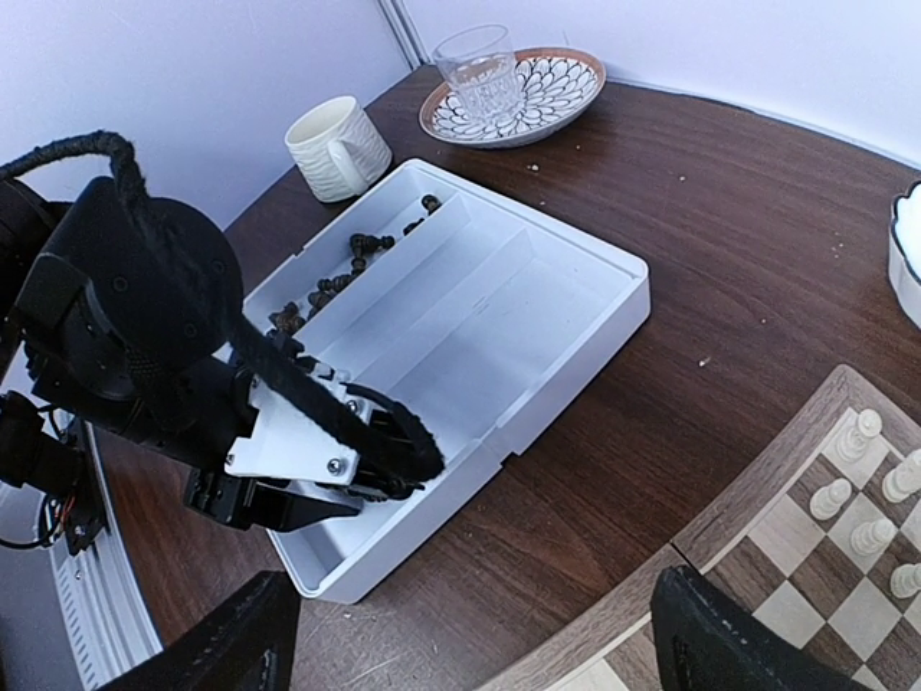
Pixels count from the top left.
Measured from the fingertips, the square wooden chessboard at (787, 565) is 17.7 centimetres away.
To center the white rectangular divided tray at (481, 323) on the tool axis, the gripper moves 0.7 centimetres right and 4.0 centimetres down.
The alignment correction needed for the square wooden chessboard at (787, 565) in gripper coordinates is 14.7 centimetres right and 7.9 centimetres down.
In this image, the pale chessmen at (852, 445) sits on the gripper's right.
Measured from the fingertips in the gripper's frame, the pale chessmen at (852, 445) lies 18.6 centimetres right, 3.3 centimetres down and 8.6 centimetres forward.
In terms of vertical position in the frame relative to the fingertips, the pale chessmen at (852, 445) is further up.
